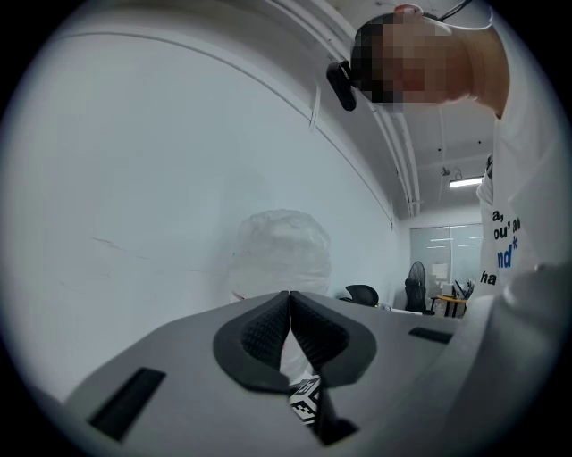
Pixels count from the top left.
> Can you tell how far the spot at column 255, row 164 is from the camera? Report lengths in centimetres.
Roughly 48.3 cm from the viewpoint.
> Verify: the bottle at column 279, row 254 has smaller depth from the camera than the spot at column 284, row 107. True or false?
True
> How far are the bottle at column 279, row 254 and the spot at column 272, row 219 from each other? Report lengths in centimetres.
Just about 7.6 cm.
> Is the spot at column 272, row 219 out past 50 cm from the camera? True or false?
False
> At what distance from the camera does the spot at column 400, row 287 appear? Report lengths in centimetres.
Roughly 220.8 cm.
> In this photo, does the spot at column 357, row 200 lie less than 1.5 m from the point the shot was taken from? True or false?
True
